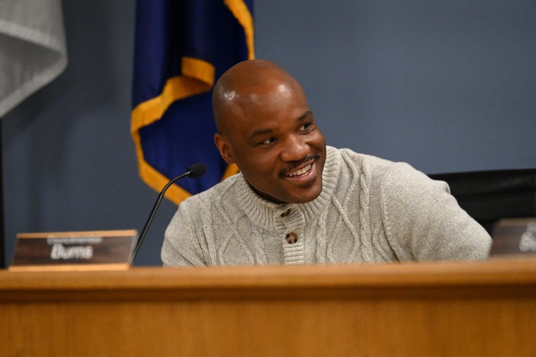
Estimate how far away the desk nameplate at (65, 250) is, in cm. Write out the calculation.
Opposite edges: (13, 254), (134, 249)
Physical span: about 17.9 cm
Apparent span = sqrt((134 - 13)^2 + (254 - 249)^2) = 121 px
Focal length: about 3390 px
Distance from the camera = focal length * physical span / apparent span = 3390 * 17.9 / 121 = 501.5 cm
